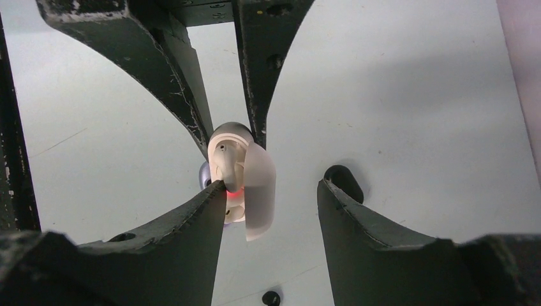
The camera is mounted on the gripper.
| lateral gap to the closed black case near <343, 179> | 9.4cm to the right |
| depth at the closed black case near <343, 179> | 36.3cm |
